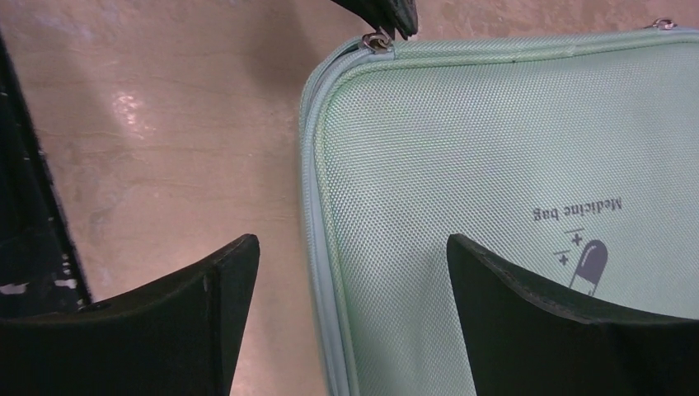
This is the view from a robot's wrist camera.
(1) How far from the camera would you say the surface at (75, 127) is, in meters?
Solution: It's 0.226 m away.
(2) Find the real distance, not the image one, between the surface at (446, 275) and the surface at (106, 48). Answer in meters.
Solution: About 0.250 m, straight-line.
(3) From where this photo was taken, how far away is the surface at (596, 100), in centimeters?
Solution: It's roughly 18.2 cm from the lens.
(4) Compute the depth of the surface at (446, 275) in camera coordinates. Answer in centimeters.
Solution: The depth is 17.2 cm.
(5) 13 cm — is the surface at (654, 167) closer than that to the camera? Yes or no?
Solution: No
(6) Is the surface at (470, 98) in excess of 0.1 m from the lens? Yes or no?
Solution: Yes
